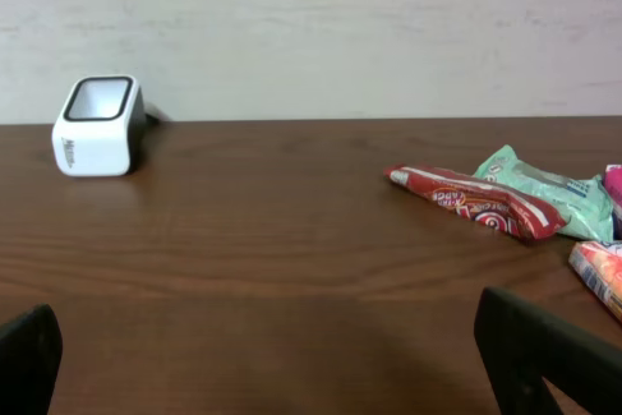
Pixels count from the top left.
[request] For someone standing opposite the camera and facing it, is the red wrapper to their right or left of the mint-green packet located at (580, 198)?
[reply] Right.
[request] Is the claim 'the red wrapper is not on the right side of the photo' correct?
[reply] No.
